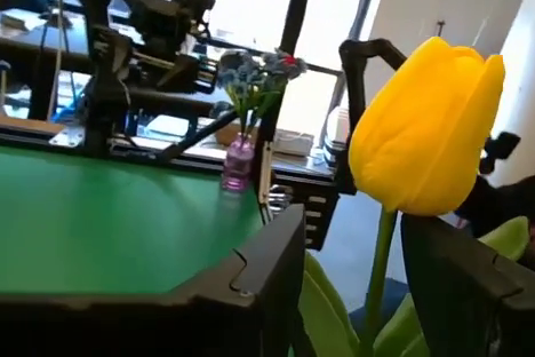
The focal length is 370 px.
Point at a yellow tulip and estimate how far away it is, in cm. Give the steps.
Location: (425, 124)
Edges: (397, 209), (449, 46)
Span in pixels = sqrt((449 - 397)^2 + (209 - 46)^2) = 171 px
Actual span: about 4.4 cm
Distance = focal length * actual span / span in pixels = 370 * 4.4 / 171 = 9.5 cm
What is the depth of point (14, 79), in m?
1.020
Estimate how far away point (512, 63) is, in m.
2.865
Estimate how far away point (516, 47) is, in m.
2.852
